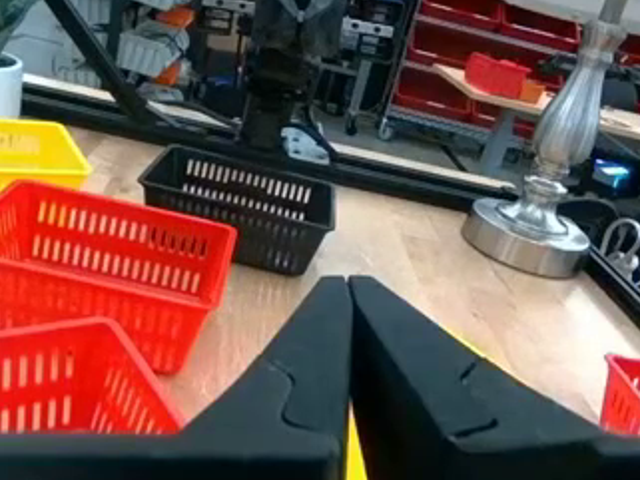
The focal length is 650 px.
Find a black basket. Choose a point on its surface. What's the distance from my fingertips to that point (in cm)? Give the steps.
Where the fingertips would meet: pixel (343, 305), depth: about 10.9 cm
Black basket: pixel (264, 216), depth: about 48.9 cm
Forward = object depth - fingertip depth = 48.9 - 10.9 = 38.0 cm
Right of the fingertips: about -2.2 cm
Down from the fingertips: about -0.2 cm
Straight-line distance = sqrt(forward^2 + right^2 + down^2) = sqrt(38.0^2 + (-2.2)^2 + (-0.2)^2) = 38.1 cm
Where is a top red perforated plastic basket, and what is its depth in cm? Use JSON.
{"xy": [64, 253], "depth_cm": 44.1}
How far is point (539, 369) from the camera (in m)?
0.470
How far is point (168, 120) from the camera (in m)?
0.743
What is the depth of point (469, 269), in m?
0.616
